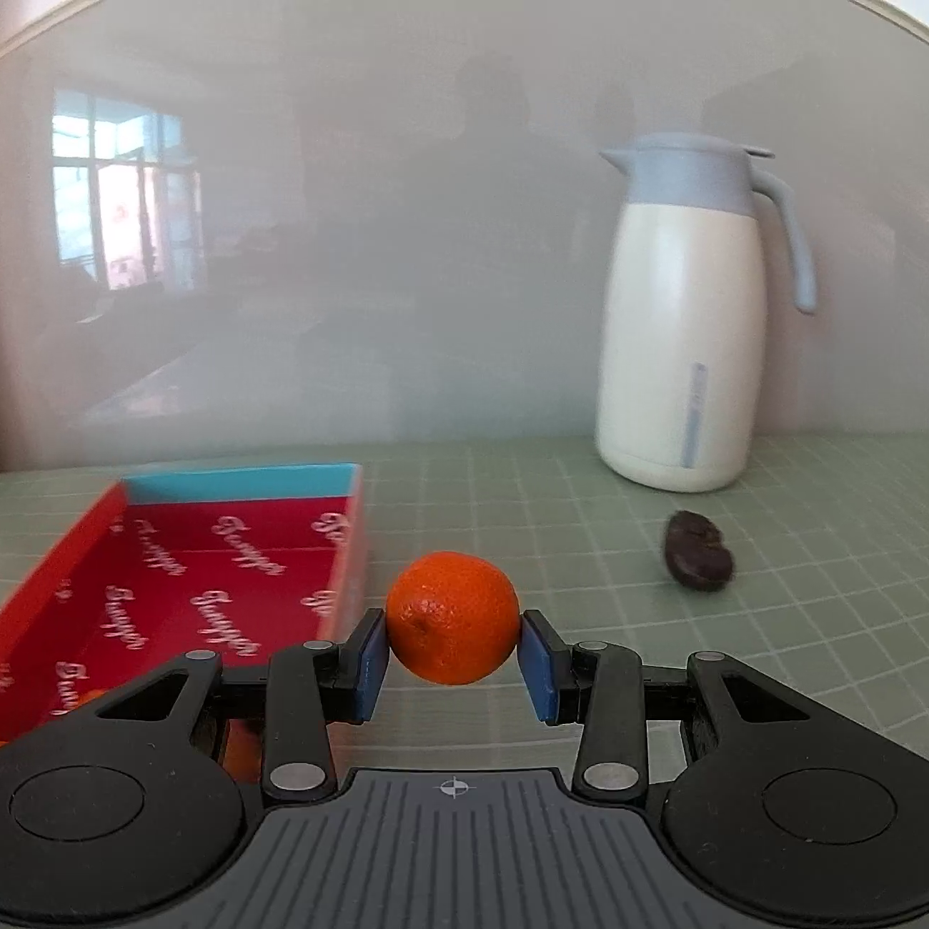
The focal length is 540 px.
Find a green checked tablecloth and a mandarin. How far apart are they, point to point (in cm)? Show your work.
Green checked tablecloth: at (813, 644), depth: about 23.6 cm
Mandarin: at (452, 617), depth: about 12.6 cm
Difference in the image plane: about 20.2 cm
Depth difference = 23.6 - 12.6 = 11.0 cm
Straight-line distance = sqrt(difference in the image plane^2 + depth difference^2) = sqrt(20.2^2 + 11.0^2) = 23.0 cm
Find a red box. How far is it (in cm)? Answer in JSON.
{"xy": [170, 572], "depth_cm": 30.8}
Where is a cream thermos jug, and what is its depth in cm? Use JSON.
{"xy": [681, 322], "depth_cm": 33.1}
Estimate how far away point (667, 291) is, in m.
0.328
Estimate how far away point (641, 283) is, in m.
0.338
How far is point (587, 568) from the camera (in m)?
0.312
